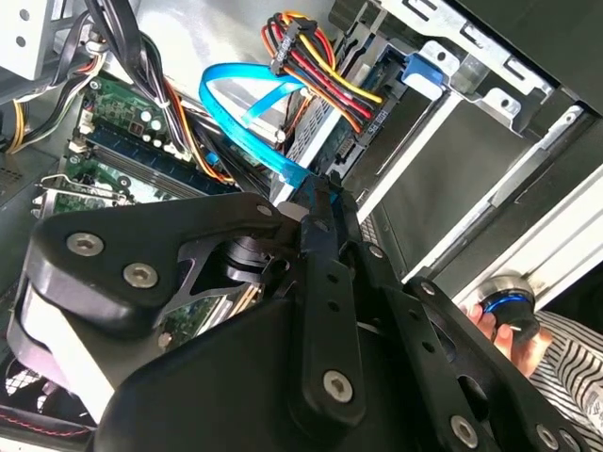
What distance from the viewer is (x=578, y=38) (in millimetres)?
129

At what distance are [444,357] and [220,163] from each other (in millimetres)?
237

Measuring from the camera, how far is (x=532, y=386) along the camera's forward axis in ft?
0.301

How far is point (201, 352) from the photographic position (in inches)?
2.57

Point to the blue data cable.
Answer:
(245,119)

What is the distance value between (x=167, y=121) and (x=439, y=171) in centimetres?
18.7

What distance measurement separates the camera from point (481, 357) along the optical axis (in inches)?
3.86

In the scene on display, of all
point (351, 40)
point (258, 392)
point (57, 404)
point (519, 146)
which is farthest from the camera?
point (57, 404)

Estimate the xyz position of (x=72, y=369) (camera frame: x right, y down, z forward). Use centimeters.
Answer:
(-4.0, 2.6, 6.5)

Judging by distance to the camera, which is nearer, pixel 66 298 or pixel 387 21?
pixel 66 298

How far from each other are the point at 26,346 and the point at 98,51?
236 mm

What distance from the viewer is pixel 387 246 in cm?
27.2

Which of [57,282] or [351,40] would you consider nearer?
[57,282]

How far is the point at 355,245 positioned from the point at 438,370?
0.057 metres

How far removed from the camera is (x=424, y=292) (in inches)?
4.59

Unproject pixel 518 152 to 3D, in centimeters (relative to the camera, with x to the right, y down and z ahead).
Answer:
(10.8, -3.6, 18.3)

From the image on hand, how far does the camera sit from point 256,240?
10.7 cm

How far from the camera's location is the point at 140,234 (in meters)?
0.080
